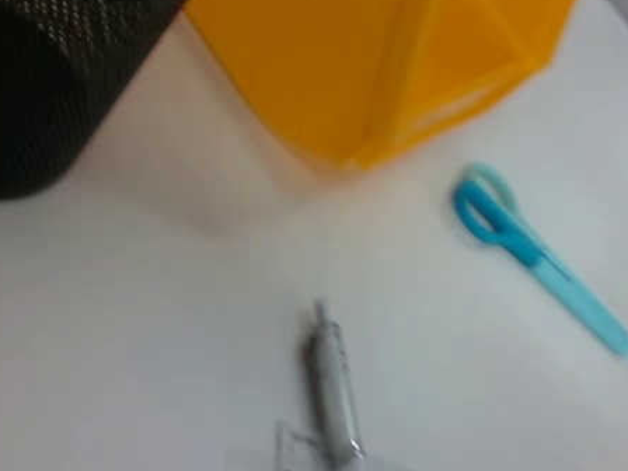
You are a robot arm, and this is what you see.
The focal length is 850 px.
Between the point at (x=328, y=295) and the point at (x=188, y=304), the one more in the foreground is the point at (x=188, y=304).
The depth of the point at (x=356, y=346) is 13.6 inches.
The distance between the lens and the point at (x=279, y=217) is 14.1 inches.
